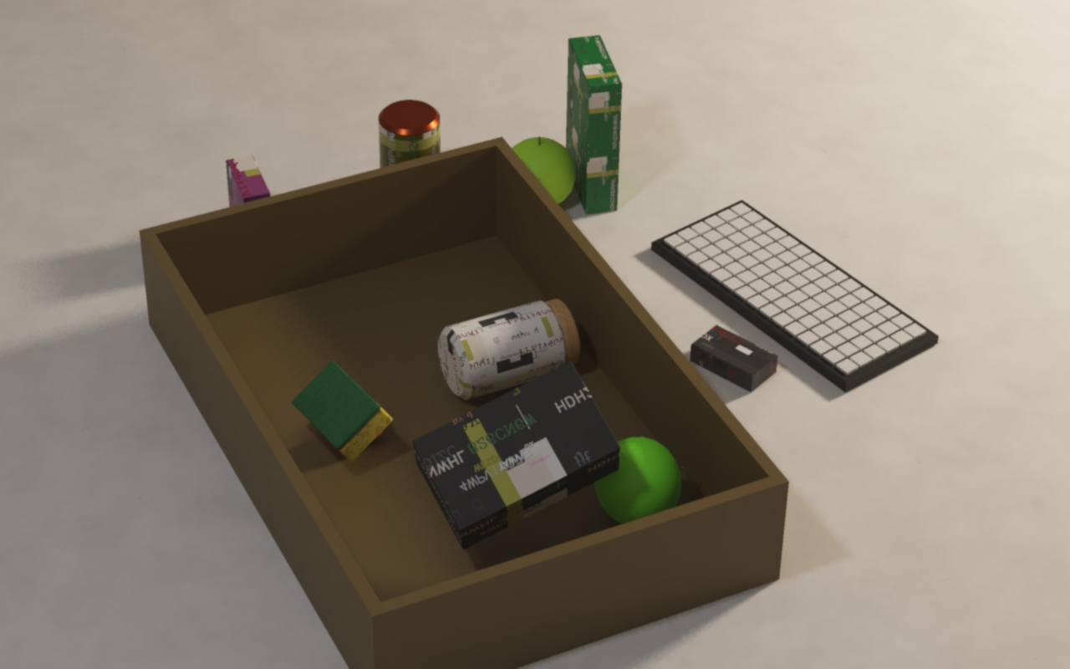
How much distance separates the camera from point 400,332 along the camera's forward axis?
2592 millimetres

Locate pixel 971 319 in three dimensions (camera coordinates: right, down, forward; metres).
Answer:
(0.453, -0.016, 2.626)

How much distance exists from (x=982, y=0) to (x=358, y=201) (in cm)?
93.9

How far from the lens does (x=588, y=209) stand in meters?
2.759

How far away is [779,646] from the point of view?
2251 mm

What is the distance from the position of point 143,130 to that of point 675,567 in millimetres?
961

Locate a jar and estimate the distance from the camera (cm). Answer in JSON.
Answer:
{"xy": [507, 348], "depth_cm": 247.4}

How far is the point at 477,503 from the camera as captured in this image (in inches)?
88.27

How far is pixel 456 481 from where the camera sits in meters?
2.249

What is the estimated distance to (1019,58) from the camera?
3025mm

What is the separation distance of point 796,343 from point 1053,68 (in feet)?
2.132

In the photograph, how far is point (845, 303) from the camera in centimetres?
261.6

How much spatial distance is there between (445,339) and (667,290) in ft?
0.946

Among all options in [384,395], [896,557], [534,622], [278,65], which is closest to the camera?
[534,622]

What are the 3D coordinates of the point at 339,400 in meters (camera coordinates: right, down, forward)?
(-0.186, 0.063, 2.407)

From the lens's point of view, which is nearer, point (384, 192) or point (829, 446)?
point (829, 446)

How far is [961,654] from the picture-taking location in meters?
2.247

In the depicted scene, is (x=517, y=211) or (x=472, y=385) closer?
(x=472, y=385)
